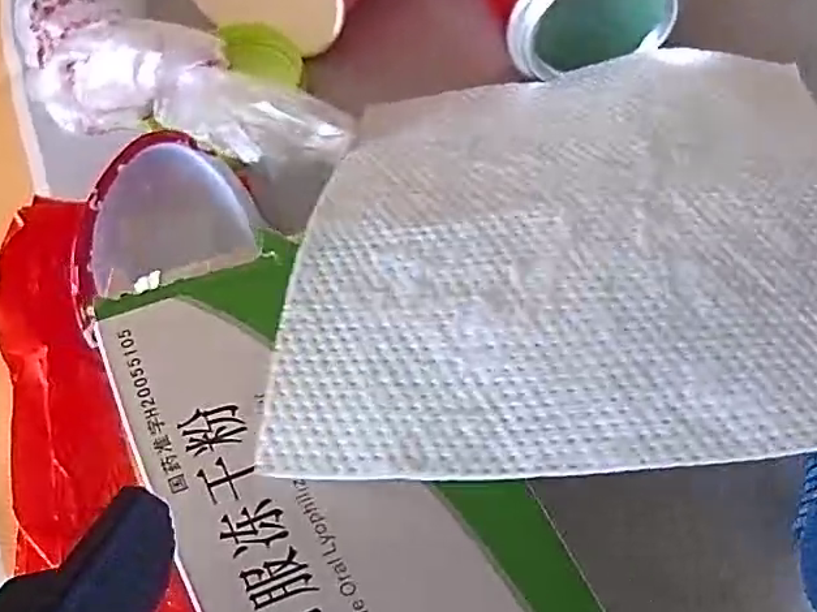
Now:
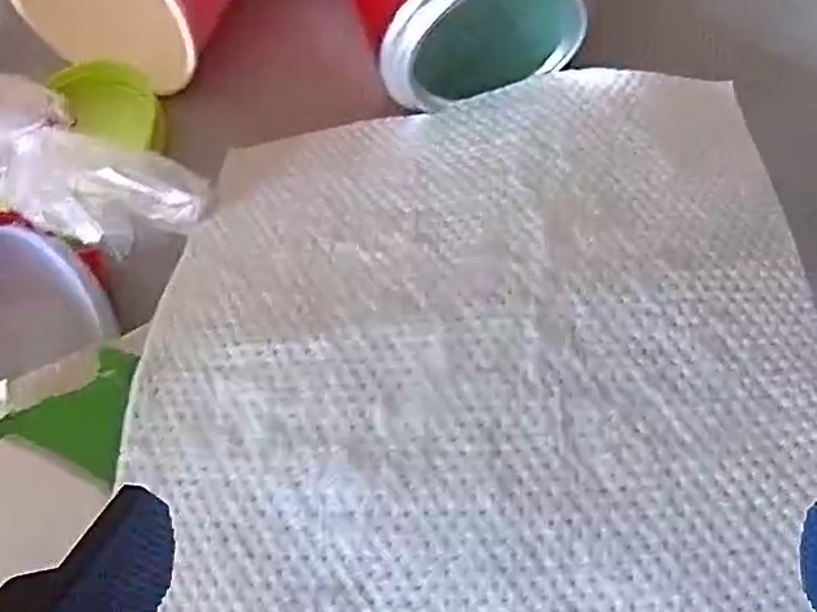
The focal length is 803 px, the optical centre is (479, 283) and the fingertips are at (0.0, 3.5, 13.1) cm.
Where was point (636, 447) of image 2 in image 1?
[730, 295]
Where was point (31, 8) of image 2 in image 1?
out of view
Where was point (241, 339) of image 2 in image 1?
[393, 225]
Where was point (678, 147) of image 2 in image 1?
[756, 105]
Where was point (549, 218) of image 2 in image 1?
[651, 143]
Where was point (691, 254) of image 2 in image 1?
[768, 170]
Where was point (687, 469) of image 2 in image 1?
[774, 312]
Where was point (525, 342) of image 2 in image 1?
[635, 221]
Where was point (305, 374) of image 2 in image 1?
[450, 246]
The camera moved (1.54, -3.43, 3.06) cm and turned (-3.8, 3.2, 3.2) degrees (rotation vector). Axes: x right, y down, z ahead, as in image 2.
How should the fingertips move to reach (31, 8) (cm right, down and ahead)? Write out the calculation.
Match in image 1: out of view, so can't triangulate
Depth by eye ~ 20.7 cm
Right of the camera ~ -13.6 cm
Down from the camera ~ -8.4 cm
Offset = (right, down, depth) - fingertips = (-13.6, -8.4, 20.7) - (0.0, 3.5, 13.1) = (-13.6, -11.9, 7.6) cm
Would the fingertips close on that exact spot? no
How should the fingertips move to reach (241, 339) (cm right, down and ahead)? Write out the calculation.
Match in image 1: (393, 225)
Lens distortion: small
Without the rotation = (393, 225) rotated by (3.8, -3.2, -3.2) degrees = (342, 177)
Shift in y = 177 - 339 = -162 px
Pixels from centre = 177 - 283 = -106 px
Depth = (focal length * move down - pixels from centre * move ahead) / shift = (803 * (-3.43) - (-106) * 3.06) / (-162) = (-2754.29 - (-324.36)) / (-162) = -2429.93 / (-162) = 15.0 cm
Right of the camera ~ -4.6 cm
Down from the camera ~ 1.1 cm
Offset = (right, down, depth) - fingertips = (-4.6, 1.1, 15.0) - (0.0, 3.5, 13.1) = (-4.6, -2.4, 1.9) cm
Would the fingertips close on that exact spot? no
